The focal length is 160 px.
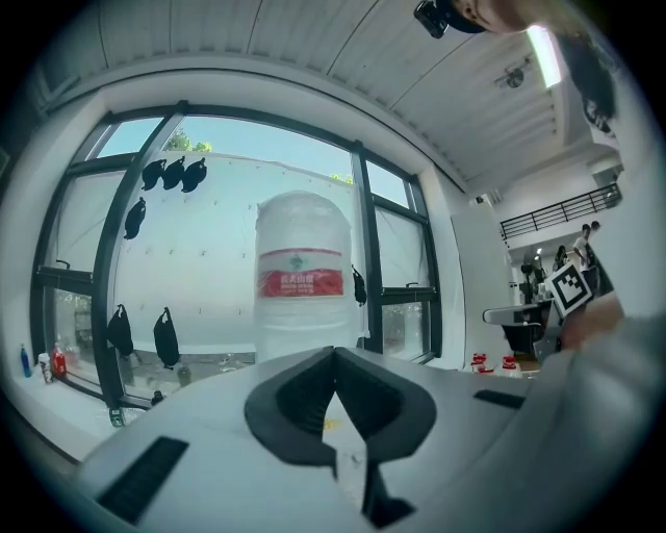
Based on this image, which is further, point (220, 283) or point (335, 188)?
point (335, 188)

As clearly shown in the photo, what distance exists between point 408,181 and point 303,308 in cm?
220.2

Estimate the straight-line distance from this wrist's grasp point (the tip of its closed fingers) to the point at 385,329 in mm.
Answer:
1269

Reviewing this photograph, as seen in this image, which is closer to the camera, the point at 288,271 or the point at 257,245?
the point at 288,271

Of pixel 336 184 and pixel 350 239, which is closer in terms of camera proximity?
pixel 350 239

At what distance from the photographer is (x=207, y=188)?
79.9 centimetres

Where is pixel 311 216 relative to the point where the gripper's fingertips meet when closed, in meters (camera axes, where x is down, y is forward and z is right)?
(-0.173, 0.241, -0.055)

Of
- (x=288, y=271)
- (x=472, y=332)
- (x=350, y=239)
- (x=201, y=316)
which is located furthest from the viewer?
(x=472, y=332)

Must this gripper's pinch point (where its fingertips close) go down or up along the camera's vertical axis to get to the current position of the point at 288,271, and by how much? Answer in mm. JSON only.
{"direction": "up", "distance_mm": 46}

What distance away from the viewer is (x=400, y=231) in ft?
4.662

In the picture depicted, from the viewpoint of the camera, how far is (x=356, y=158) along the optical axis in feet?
4.455

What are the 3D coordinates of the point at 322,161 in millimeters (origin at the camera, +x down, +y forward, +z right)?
(-956, 1263, -91)

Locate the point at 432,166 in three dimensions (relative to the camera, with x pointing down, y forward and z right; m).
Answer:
(-1.272, 1.571, 1.252)

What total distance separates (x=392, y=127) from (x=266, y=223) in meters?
1.843

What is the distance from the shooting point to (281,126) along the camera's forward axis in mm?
1122

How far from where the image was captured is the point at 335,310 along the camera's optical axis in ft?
1.099

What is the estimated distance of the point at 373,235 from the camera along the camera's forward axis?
119.4 centimetres

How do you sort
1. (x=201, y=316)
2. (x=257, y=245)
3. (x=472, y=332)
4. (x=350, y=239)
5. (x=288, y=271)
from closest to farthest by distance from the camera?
(x=288, y=271) → (x=257, y=245) → (x=350, y=239) → (x=201, y=316) → (x=472, y=332)

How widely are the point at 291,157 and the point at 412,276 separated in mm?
1499

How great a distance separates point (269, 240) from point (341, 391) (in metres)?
0.321

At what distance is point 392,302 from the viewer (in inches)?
46.80

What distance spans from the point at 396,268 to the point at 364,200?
2.096 feet

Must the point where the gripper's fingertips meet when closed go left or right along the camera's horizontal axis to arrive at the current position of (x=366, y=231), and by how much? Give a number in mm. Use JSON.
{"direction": "right", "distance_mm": 261}

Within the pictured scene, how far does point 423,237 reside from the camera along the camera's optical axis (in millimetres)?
1594

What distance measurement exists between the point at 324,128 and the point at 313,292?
171.2cm

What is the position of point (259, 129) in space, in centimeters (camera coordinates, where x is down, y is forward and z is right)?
(-122.0, 105.0, -63.9)

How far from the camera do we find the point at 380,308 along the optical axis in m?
1.101
